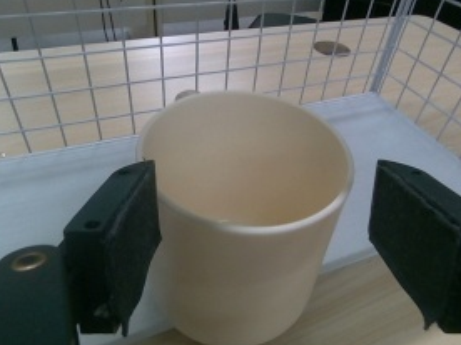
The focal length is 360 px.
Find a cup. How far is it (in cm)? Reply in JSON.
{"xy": [254, 167], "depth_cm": 19.3}
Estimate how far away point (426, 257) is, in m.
0.08
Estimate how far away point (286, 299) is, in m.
0.14
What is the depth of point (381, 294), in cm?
21.5
